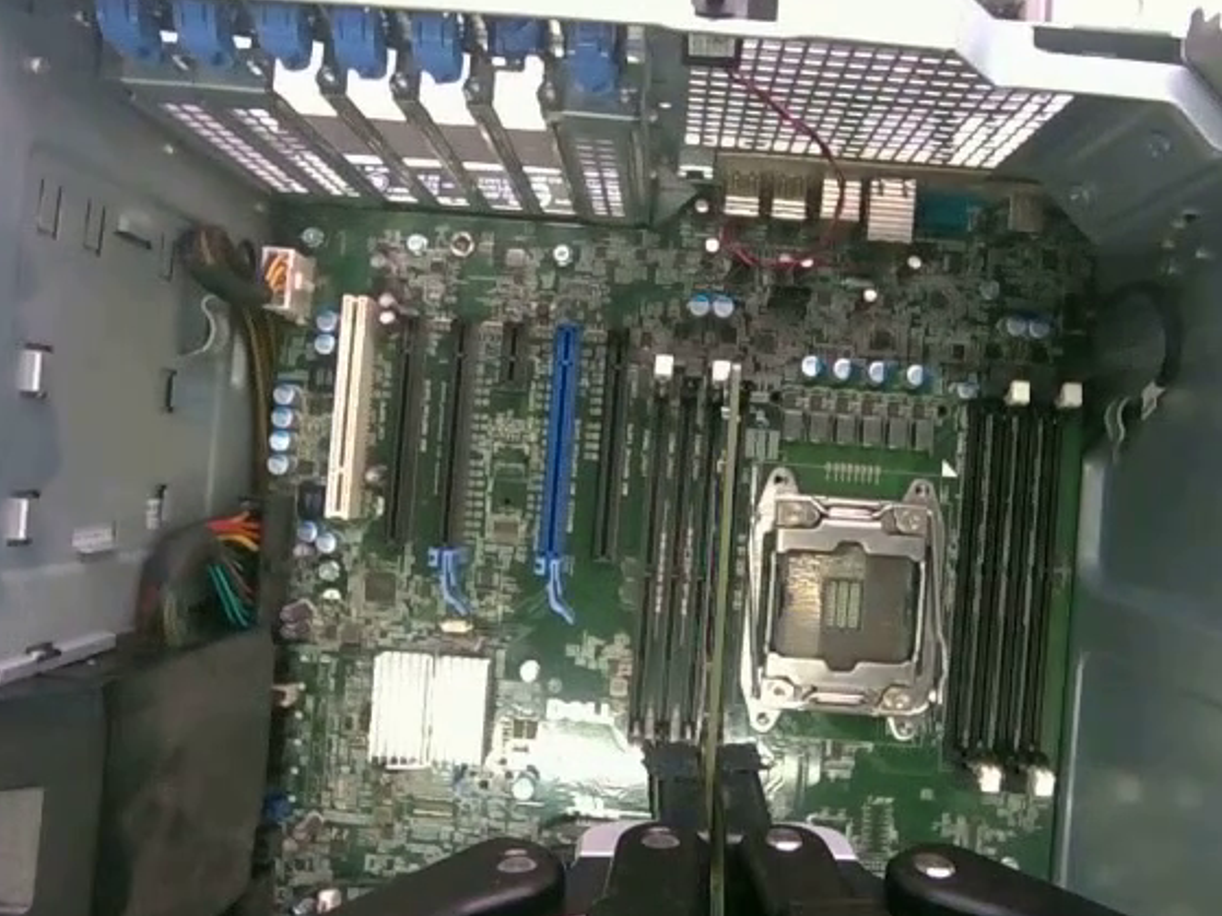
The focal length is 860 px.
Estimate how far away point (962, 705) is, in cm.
33.7
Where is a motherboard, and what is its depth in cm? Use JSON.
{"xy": [626, 490], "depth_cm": 34.0}
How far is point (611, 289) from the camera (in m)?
0.34
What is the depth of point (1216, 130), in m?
0.21
